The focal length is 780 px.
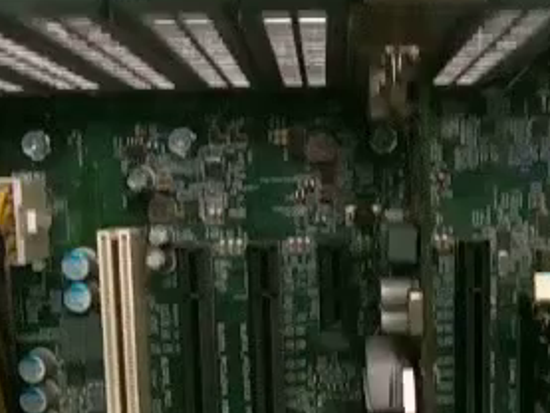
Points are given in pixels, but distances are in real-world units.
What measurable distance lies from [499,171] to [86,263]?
12.3 cm

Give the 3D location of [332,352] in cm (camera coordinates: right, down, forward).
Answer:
(1.7, 4.4, 23.1)

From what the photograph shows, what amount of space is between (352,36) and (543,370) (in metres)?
0.125

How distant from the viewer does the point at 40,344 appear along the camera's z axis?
9.34 inches

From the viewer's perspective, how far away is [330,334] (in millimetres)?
231

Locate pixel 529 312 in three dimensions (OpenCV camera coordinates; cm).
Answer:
(7.6, 3.1, 22.5)

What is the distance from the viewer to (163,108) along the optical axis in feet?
0.772

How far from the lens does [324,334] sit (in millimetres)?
232

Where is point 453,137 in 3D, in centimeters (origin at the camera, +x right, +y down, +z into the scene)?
(5.3, -2.0, 23.0)

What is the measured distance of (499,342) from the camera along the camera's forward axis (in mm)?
227

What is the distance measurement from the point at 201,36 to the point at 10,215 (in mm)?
86

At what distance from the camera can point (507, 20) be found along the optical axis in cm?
14.3

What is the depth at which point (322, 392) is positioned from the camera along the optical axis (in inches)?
9.12

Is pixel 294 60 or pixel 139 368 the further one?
pixel 139 368

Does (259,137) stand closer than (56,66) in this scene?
No

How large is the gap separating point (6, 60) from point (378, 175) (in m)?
0.105

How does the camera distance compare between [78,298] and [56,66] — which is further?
[78,298]

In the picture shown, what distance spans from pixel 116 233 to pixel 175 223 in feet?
0.064

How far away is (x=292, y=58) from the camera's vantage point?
179 millimetres

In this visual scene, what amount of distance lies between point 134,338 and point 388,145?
0.091m

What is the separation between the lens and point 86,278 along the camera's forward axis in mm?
231
